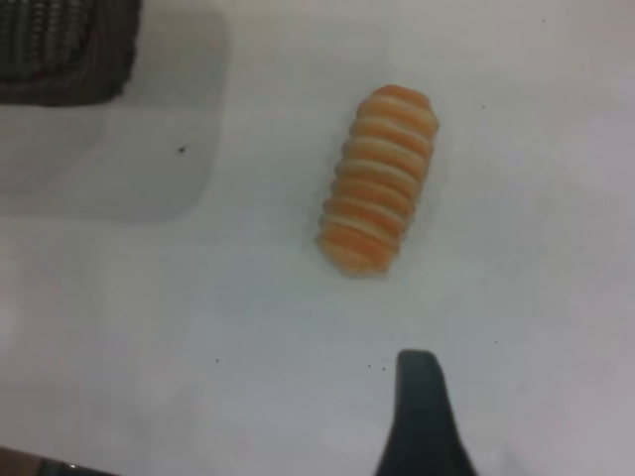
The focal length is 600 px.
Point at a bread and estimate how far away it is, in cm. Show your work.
Pixel: (379, 178)
Endpoints: (347, 274), (408, 89)
Apparent span = sqrt((408 - 347)**2 + (274 - 89)**2) = 195 px
True span ~ 14.5 cm
Depth = focal length * true span / apparent span = 600 * 14.5 / 195 = 44.6 cm
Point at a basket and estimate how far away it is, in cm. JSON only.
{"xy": [59, 49], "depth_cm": 46.9}
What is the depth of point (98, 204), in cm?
47.7
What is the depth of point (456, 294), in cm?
42.7
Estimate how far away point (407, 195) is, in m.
0.421
